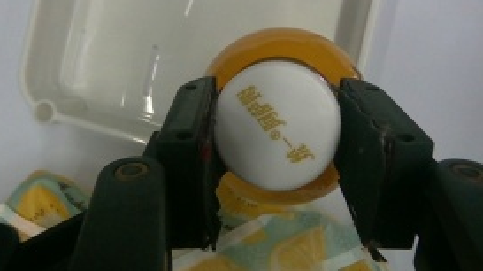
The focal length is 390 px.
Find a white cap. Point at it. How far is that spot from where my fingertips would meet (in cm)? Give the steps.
Where the fingertips would meet: at (275, 123), depth ≈ 11.4 cm
White cap: at (276, 130), depth ≈ 9.4 cm
Forward = object depth - fingertip depth = 9.4 - 11.4 = -2.0 cm
Right of the fingertips ≈ -0.1 cm
Down from the fingertips ≈ 0.0 cm
Total distance = √(forward² + right² + down²) = √((-2.0)² + (-0.1)² + 0.0²) = 2.0 cm
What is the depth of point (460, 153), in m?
0.243
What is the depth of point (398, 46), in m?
0.247
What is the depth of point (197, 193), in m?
0.078
